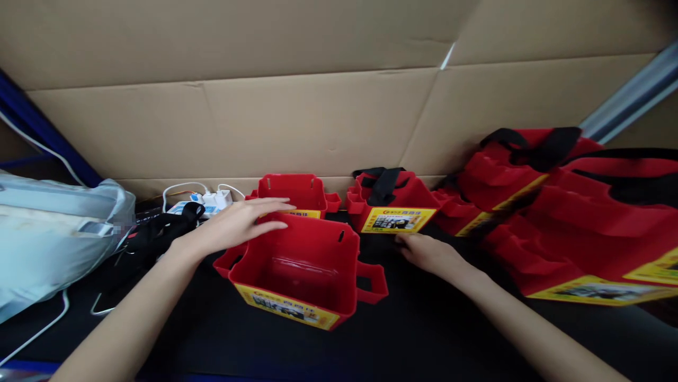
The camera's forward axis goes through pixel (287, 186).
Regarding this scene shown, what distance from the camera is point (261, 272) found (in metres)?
0.32

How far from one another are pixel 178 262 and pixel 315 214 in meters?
0.24

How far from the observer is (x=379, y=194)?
15.27 inches

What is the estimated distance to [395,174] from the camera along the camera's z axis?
1.267ft

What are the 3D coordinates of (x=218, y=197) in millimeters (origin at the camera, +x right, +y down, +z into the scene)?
(-184, 38, 451)

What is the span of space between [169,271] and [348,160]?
403 mm

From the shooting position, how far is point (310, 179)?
1.326 feet

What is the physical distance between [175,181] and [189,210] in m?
0.12

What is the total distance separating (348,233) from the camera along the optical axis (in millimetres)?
241

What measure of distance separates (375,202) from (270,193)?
246mm

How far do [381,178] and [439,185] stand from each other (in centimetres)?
16.3

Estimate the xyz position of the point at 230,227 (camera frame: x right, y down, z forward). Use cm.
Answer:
(-6.6, 6.1, 19.7)

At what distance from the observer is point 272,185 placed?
1.368 feet

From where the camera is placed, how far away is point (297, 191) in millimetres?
421

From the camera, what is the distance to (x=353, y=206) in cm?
36.4

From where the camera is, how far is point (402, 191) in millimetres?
431

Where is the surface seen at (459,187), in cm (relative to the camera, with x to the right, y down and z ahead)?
(38.1, 0.0, 37.4)
